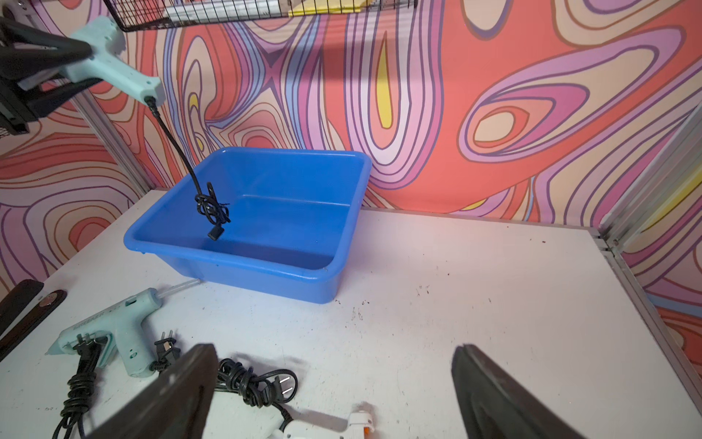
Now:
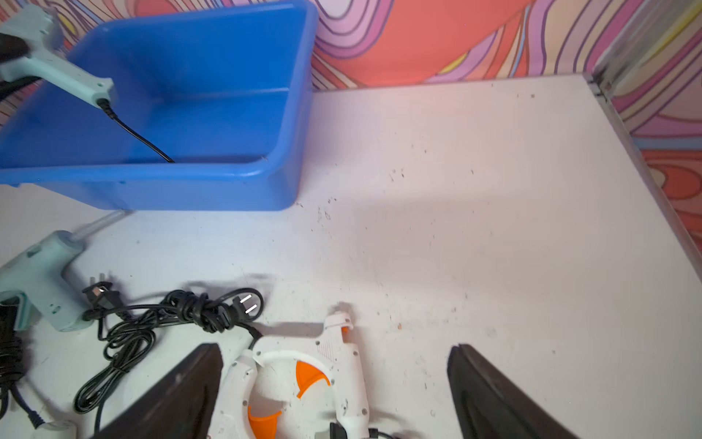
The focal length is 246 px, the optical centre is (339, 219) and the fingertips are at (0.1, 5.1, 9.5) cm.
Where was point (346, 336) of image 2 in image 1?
[367, 436]
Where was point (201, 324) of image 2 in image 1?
[244, 396]
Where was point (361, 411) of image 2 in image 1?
out of view
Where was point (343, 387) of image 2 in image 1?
out of view
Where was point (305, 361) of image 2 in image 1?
out of view
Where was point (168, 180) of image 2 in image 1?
[248, 270]
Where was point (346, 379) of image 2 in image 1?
out of view
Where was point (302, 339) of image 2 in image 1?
[328, 431]
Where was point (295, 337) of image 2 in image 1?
[321, 427]
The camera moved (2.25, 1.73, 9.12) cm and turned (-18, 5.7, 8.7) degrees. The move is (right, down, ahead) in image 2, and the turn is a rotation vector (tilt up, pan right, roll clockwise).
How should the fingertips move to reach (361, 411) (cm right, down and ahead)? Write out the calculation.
Same point in image 1: out of view, so can't triangulate
Depth ≈ 24.1 cm
Right of the camera ≈ 2.2 cm
Down from the camera ≈ 17.6 cm
Offset = (right, down, depth) - fingertips = (2.2, 17.6, 24.1) - (0.1, 5.1, 9.5) = (2.1, 12.5, 14.6) cm
If I closed now, would that point be between the fingertips? no
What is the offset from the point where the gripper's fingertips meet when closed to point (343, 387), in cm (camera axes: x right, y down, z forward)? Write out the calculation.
Same point in image 1: out of view, so can't triangulate
Depth ≈ 25.0 cm
Right of the camera ≈ 0.4 cm
Down from the camera ≈ 15.9 cm
Offset = (right, down, depth) - fingertips = (0.4, 15.9, 25.0) - (0.1, 5.1, 9.5) = (0.3, 10.8, 15.5) cm
If I closed now, would that point be between the fingertips? no
